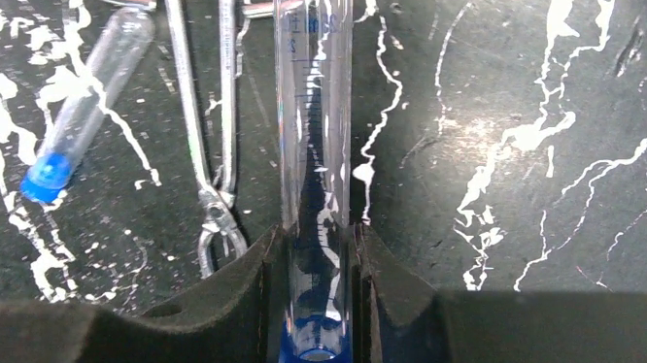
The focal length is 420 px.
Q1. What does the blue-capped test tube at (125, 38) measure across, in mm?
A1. 13 mm.

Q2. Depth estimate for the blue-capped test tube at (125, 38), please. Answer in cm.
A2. 13.8 cm.

